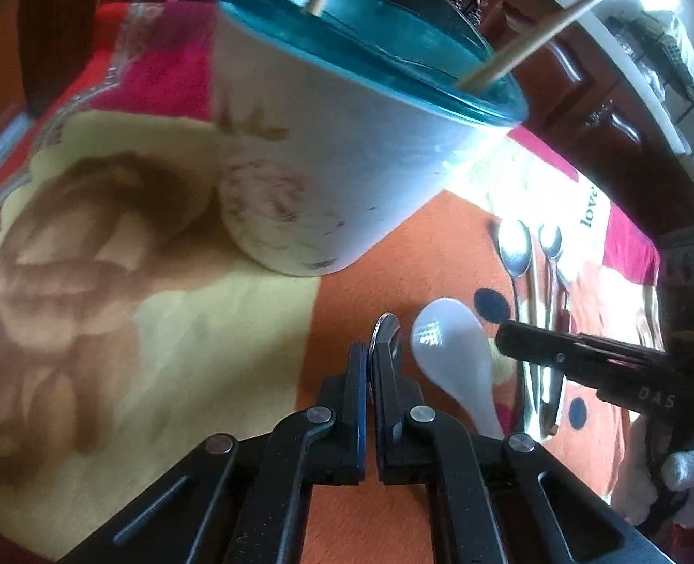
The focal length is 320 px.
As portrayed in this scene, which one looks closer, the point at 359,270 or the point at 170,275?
the point at 170,275

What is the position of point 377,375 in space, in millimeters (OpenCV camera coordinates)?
(10, 32, 104)

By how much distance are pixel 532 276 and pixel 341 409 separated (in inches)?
8.62

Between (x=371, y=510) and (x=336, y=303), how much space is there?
10.3 cm

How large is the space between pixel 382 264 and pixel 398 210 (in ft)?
0.237

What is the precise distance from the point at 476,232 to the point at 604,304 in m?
0.221

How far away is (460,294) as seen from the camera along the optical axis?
19.6 centimetres

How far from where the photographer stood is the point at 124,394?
102mm

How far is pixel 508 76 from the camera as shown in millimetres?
100

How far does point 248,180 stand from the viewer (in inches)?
4.01

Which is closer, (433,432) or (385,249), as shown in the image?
(433,432)

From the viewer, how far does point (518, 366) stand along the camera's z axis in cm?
18.8

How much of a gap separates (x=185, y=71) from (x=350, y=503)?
0.965 ft

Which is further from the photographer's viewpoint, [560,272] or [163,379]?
[560,272]

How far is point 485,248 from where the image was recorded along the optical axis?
0.227m

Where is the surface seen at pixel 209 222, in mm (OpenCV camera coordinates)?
(-72, -30, 153)

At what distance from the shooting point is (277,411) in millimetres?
126

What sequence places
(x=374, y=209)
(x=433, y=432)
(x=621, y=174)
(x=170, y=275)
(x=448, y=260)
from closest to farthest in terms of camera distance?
(x=433, y=432) → (x=374, y=209) → (x=170, y=275) → (x=448, y=260) → (x=621, y=174)

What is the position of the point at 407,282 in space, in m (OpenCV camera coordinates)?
(0.035, 0.000, 0.184)

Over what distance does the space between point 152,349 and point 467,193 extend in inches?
9.68

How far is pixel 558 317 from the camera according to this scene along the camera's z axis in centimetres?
23.0

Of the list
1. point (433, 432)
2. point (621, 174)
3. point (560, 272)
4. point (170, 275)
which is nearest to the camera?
point (433, 432)

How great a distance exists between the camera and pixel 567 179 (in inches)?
10.93
